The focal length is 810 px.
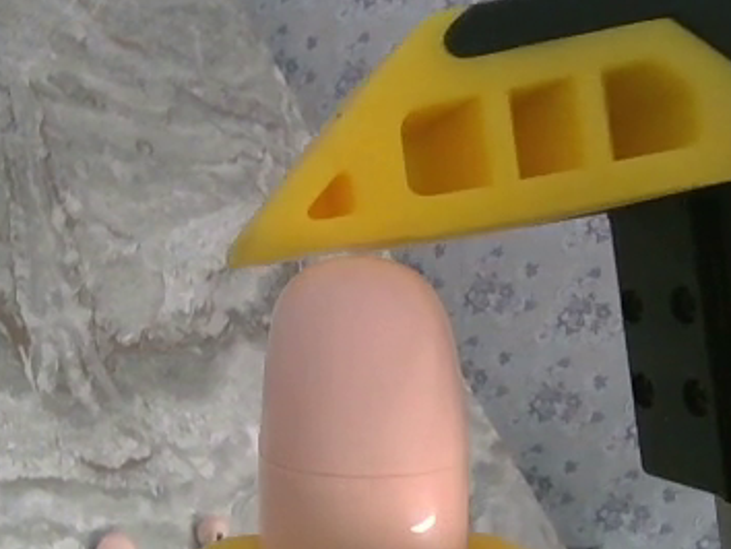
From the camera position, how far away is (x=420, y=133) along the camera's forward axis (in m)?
0.10

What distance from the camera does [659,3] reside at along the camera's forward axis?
100 mm

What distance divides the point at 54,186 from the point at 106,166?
0.158 feet

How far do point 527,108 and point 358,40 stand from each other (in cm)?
66.8

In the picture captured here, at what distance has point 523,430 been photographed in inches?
28.91

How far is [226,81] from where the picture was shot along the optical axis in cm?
62.7

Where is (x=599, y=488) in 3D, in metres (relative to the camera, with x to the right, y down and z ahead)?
(0.205, 0.187, 0.713)

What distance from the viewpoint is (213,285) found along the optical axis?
0.49 m

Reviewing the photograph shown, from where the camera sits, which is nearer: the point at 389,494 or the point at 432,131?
the point at 389,494

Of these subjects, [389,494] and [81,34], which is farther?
[81,34]

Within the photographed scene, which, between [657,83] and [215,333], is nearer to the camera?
[657,83]

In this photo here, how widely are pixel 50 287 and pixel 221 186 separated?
0.612 ft

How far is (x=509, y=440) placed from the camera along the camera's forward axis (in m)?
0.74

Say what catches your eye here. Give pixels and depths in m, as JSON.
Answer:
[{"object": "round pale pink charging case", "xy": [362, 450], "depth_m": 0.068}]

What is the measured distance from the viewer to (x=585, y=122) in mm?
98

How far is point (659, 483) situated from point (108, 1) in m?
0.58

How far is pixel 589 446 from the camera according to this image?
711 mm

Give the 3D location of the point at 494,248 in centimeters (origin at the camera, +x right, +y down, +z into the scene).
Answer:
(11.2, -2.2, 71.6)
